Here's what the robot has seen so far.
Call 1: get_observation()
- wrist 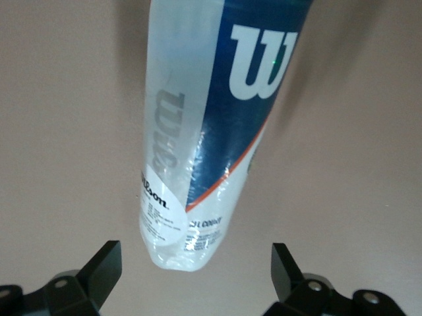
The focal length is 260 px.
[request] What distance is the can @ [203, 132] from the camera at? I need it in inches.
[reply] 4.9 inches
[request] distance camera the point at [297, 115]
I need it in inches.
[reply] 7.9 inches
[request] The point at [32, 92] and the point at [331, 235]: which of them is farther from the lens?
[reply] the point at [331, 235]
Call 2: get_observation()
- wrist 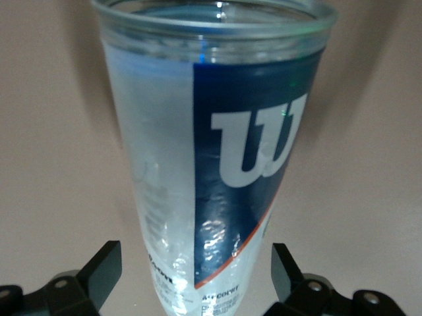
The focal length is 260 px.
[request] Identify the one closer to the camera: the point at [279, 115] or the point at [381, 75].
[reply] the point at [279, 115]
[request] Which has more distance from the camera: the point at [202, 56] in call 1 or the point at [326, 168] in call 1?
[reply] the point at [326, 168] in call 1
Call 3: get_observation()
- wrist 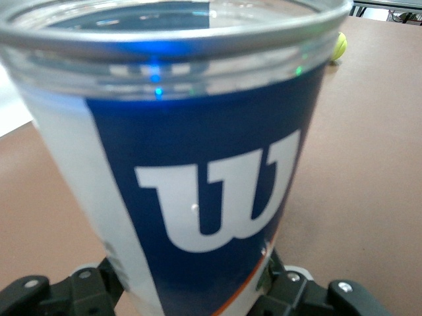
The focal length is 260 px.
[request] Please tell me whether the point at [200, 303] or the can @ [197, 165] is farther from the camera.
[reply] the point at [200, 303]
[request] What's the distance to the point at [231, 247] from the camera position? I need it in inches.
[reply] 3.6 inches
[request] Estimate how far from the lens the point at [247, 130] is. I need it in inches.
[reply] 3.0 inches
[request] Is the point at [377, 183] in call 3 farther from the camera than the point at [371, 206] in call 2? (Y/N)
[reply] Y
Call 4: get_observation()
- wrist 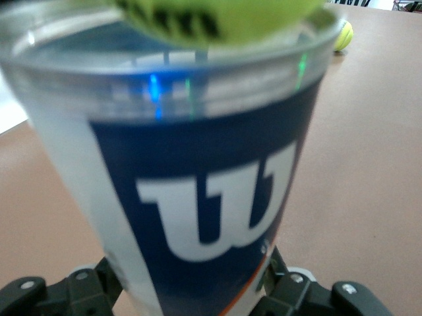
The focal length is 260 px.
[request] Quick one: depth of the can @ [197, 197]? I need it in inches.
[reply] 2.9 inches
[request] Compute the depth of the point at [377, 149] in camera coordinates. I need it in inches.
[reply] 13.5 inches
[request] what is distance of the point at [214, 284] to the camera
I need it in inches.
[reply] 3.6 inches
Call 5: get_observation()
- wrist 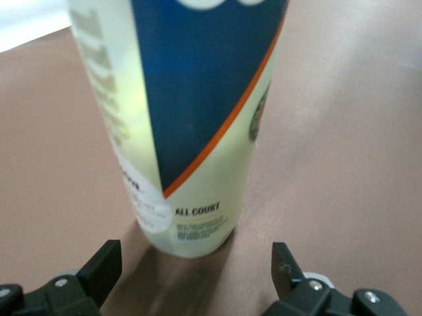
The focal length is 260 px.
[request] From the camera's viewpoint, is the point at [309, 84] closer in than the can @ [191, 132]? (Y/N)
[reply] N
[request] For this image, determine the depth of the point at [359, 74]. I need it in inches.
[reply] 14.1 inches
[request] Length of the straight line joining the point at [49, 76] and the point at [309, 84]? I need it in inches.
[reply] 13.2 inches
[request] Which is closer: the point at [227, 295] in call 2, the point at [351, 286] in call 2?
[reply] the point at [227, 295] in call 2
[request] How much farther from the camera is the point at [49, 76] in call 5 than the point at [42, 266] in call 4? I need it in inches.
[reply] 3.9 inches
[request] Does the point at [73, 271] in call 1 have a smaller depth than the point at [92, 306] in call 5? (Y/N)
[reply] N
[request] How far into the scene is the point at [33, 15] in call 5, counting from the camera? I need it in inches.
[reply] 16.6 inches
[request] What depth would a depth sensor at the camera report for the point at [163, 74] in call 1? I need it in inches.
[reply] 4.6 inches
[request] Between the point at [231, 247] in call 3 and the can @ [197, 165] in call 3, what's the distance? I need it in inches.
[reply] 1.5 inches
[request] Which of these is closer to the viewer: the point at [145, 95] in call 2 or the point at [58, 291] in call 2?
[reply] the point at [145, 95] in call 2
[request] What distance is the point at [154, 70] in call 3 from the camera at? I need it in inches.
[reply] 2.4 inches
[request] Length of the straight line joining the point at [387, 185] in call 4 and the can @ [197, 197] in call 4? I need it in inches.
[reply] 12.0 inches
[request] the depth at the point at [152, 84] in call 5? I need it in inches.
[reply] 3.1 inches
